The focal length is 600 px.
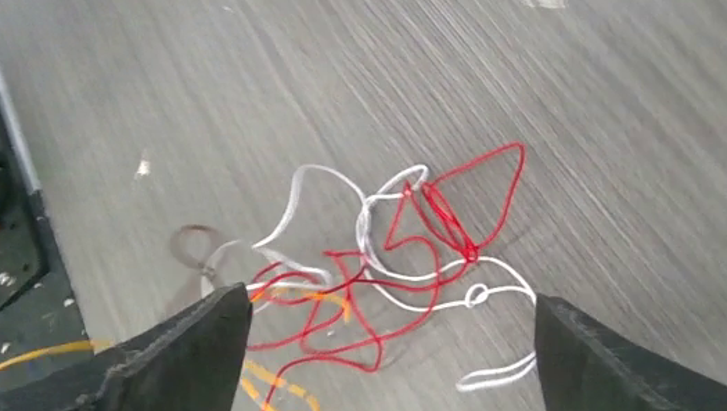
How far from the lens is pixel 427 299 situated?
1.034 ft

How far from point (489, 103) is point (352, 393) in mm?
175

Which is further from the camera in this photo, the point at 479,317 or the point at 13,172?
the point at 13,172

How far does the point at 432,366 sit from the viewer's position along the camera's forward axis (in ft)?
1.009

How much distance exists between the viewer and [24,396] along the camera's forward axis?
3.32 inches

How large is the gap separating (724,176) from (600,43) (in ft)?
0.294

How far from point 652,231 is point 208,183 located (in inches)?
10.88

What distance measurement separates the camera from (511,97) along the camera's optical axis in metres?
0.315

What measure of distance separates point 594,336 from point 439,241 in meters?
0.212

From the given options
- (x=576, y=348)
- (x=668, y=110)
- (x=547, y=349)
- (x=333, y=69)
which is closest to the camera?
(x=576, y=348)

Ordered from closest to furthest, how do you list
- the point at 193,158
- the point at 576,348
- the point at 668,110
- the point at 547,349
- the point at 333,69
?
1. the point at 576,348
2. the point at 547,349
3. the point at 668,110
4. the point at 333,69
5. the point at 193,158

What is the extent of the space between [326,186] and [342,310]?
0.247 feet

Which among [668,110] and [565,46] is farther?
[565,46]

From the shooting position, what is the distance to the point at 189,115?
1.407 ft

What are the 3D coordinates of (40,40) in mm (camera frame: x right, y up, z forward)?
(-274, 140, 534)

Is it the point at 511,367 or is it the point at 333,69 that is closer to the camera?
the point at 511,367

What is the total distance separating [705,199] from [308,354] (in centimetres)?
22.3

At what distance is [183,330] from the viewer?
4.48 inches

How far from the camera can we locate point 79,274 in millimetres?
455

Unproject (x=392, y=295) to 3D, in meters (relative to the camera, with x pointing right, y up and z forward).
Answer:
(0.016, -0.049, 0.326)

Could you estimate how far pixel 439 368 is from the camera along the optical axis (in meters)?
0.305

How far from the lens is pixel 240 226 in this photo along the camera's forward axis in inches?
15.27

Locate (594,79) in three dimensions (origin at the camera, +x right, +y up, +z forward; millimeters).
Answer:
(116, 63, 296)
